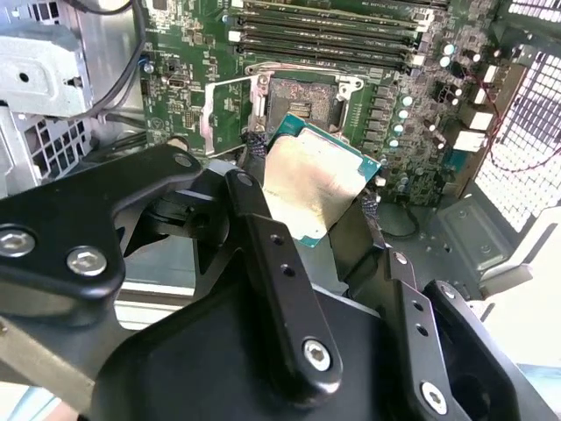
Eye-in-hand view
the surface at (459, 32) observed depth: 276 mm
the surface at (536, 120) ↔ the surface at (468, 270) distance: 119 mm
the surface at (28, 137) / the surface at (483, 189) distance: 369 mm
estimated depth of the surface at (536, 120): 246 mm
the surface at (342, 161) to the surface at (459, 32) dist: 219 mm
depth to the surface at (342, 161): 139 mm
